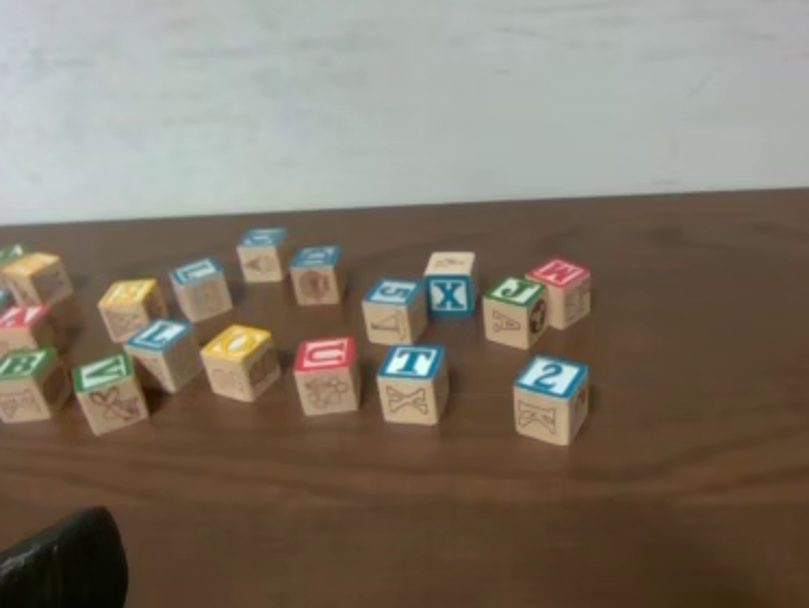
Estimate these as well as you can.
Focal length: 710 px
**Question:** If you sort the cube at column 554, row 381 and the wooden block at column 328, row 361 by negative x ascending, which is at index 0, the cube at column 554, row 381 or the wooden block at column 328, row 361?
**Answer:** the cube

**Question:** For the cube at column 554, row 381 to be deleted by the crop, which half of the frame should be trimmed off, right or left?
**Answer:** right

